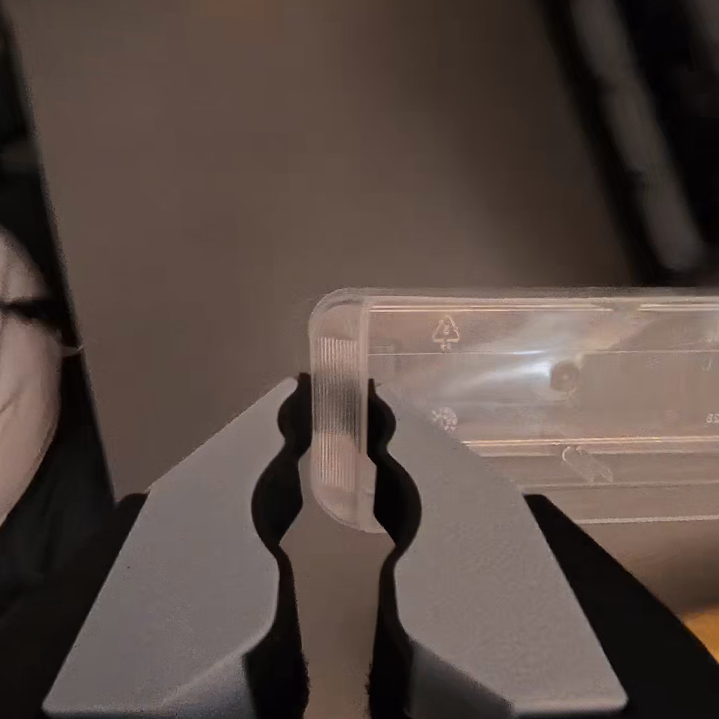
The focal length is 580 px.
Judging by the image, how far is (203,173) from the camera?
1.380 ft

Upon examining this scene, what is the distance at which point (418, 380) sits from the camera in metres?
0.168

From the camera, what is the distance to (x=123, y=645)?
66 mm

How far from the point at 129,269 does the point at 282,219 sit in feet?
0.371

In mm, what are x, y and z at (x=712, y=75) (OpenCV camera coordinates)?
(150, -118, 268)

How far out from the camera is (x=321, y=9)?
17.20 inches

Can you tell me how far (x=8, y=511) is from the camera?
19.38 inches

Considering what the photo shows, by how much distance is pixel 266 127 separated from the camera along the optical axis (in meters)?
0.422

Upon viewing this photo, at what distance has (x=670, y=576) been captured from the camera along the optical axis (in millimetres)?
327

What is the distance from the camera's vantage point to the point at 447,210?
39.3 cm

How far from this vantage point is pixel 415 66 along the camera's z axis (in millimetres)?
418

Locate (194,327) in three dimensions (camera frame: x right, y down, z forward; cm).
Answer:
(-11.4, -1.9, 39.6)

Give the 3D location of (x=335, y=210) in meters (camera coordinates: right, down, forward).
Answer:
(-0.018, -0.096, 0.403)
